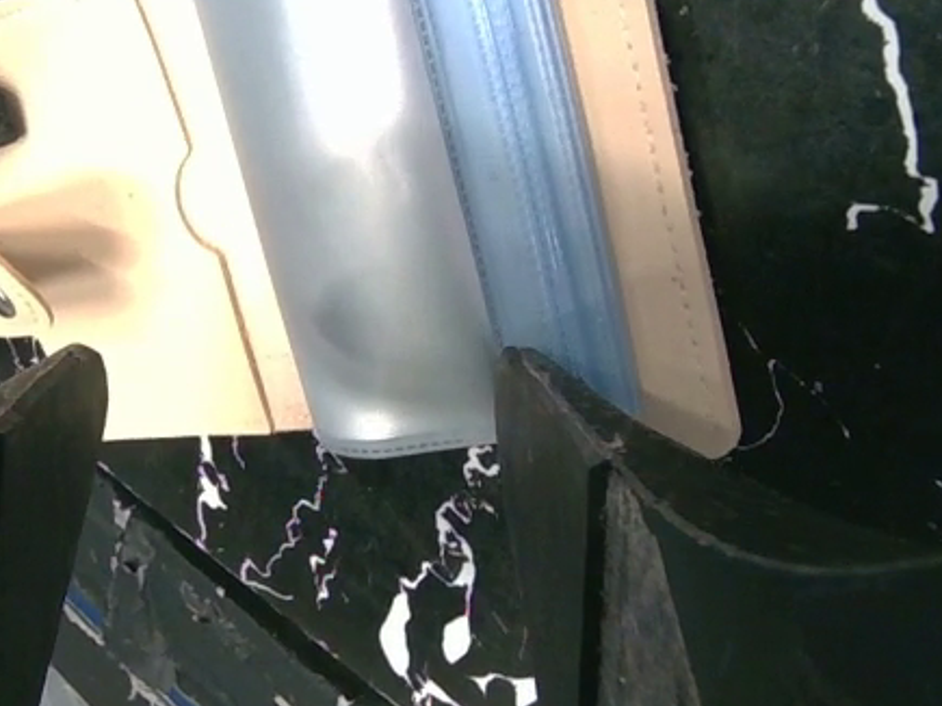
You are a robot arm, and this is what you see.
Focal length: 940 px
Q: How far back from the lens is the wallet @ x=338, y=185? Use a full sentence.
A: The wallet @ x=338, y=185 has a depth from the camera of 15.4cm.
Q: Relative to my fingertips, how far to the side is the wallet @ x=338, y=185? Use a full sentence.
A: The off-center distance of the wallet @ x=338, y=185 from the gripper centerline is 0.7cm to the right.
